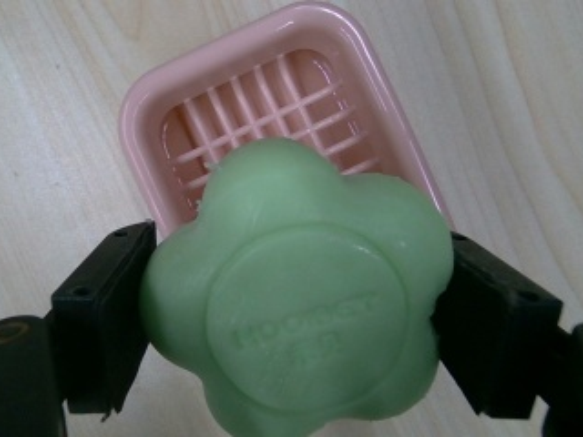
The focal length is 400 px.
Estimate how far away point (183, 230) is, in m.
0.08
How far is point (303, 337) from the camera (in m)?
0.07
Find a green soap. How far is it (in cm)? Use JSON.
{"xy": [294, 284], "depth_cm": 6.7}
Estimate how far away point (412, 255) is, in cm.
6.9
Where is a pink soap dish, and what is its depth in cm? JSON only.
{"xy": [288, 79], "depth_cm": 13.6}
